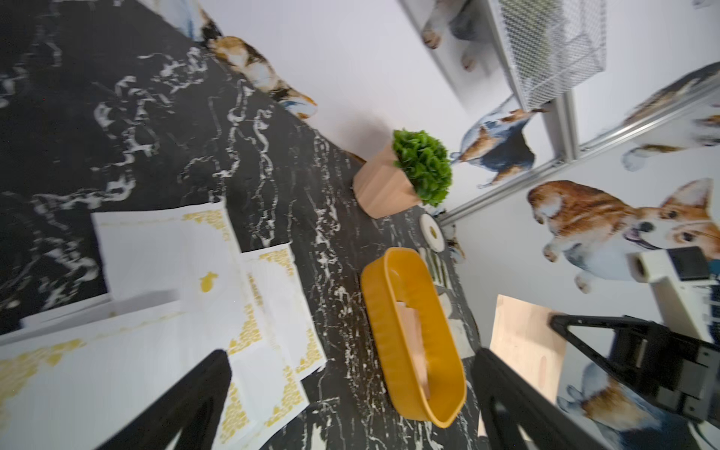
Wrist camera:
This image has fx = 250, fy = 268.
<question>How far in front of the tool tip does the stationery paper located at (273, 277) sit along the approach axis, ignoring sideways offset, in metres?</question>
<answer>0.172</answer>
<question>Does the stationery paper located at (273, 277) lie on the left-hand or right-hand side of the gripper?</question>
<answer>left</answer>
